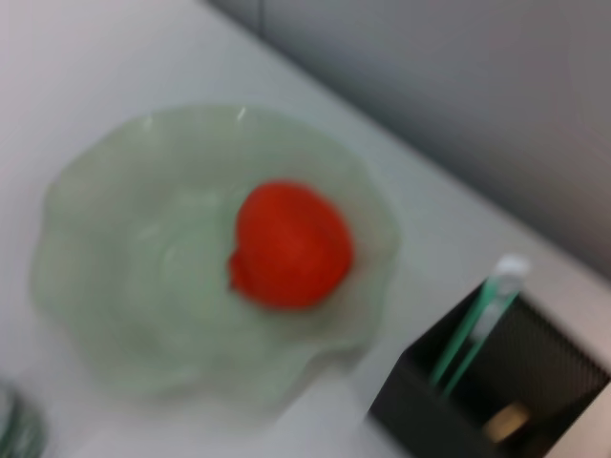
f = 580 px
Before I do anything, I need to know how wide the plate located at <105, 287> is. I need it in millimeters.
About 208 mm, judging by the image.
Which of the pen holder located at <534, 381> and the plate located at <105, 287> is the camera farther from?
The plate is the more distant one.
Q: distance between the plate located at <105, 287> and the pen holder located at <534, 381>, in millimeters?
Just about 259 mm.
